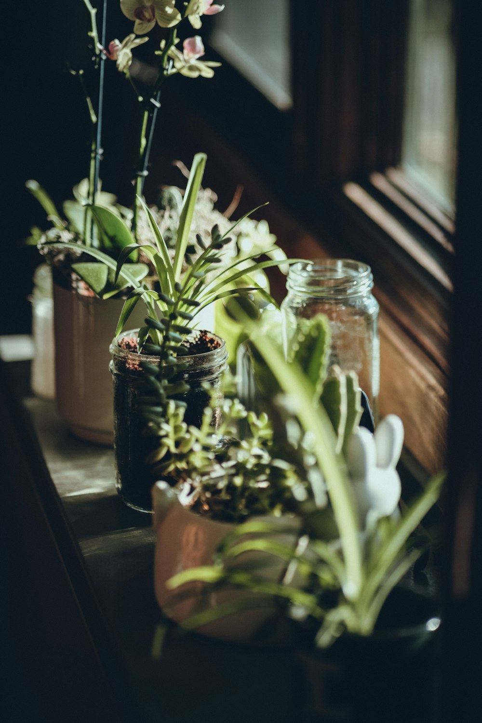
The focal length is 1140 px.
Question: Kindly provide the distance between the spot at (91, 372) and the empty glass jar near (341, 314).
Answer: Roughly 21.7cm in a straight line.

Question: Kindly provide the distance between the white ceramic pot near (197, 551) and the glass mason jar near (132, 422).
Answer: Roughly 17.0cm in a straight line.

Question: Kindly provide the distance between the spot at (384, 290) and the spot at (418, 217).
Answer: Roughly 8.2cm in a straight line.

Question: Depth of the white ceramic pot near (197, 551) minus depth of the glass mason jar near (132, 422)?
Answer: Just about -14.8cm.

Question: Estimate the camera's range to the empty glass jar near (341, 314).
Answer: 88.1cm, roughly.

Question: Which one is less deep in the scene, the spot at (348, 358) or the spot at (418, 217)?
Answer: The spot at (348, 358) is closest.

